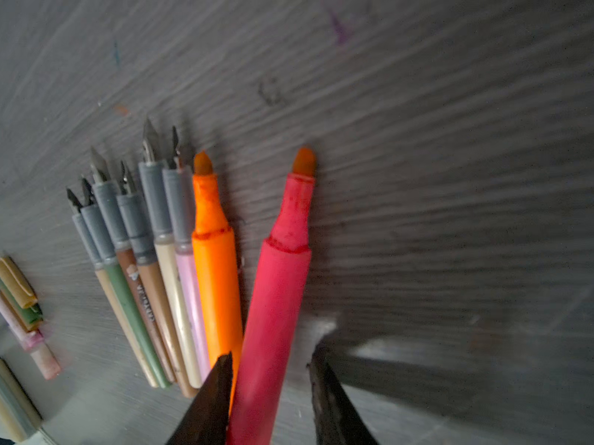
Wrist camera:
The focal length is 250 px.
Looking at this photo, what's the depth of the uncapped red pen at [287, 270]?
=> 7.1 centimeters
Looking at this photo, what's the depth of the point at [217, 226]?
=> 8.2 centimeters
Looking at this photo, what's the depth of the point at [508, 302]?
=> 6.5 centimeters
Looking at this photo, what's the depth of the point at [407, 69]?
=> 5.8 centimeters
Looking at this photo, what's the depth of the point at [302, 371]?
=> 10.3 centimeters
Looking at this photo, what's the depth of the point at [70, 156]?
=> 12.3 centimeters
